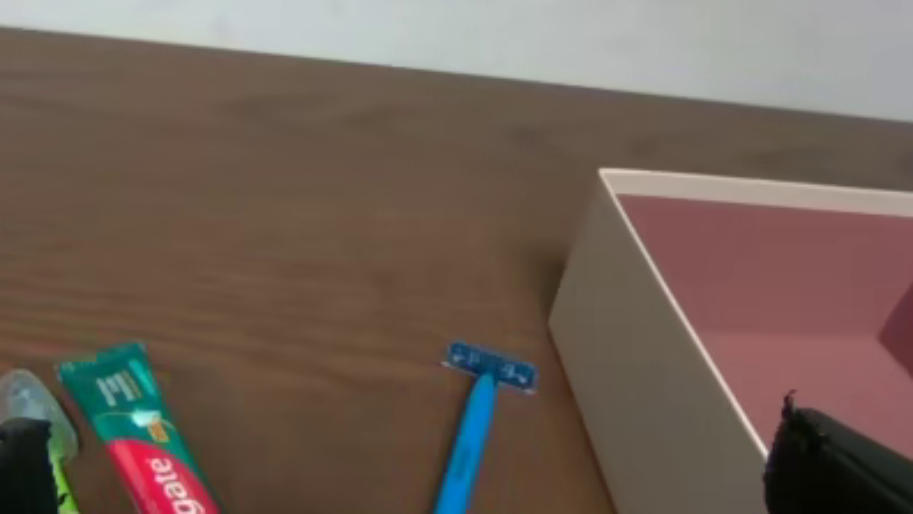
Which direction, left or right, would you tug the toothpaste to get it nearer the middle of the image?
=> right
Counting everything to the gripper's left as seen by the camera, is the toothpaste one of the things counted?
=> yes
